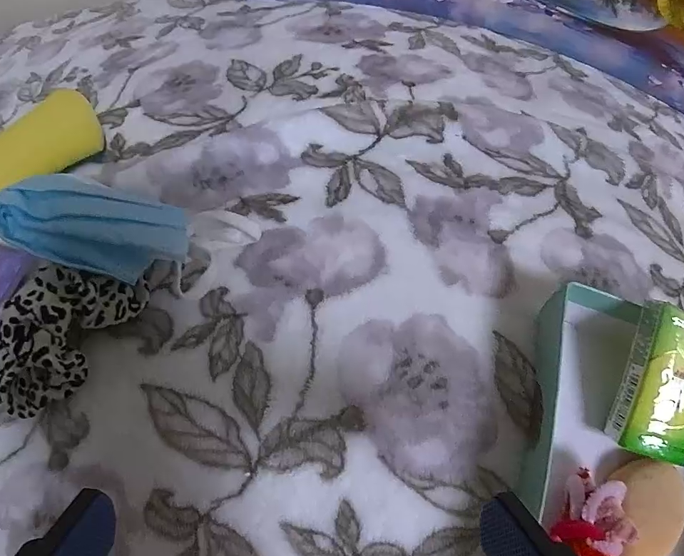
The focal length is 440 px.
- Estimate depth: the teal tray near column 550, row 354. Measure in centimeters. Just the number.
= 16.8
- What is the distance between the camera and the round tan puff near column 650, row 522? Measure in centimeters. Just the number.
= 13.3
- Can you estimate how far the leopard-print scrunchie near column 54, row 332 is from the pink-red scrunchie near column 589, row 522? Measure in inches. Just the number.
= 8.8
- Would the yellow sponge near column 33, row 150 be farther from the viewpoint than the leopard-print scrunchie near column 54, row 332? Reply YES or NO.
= YES
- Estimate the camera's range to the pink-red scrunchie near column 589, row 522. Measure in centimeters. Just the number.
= 12.8
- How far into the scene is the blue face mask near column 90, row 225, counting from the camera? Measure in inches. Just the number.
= 6.0
